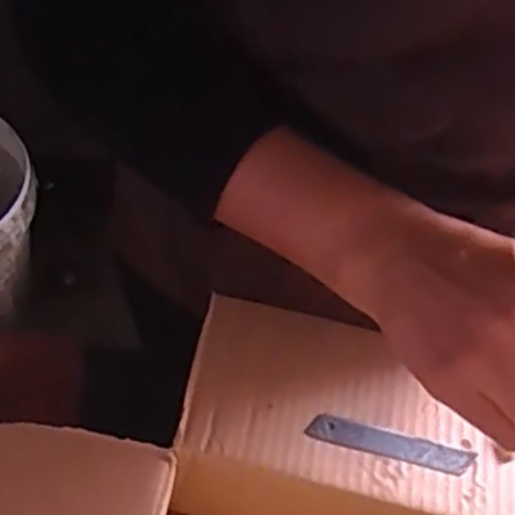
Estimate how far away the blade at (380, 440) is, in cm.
48.5
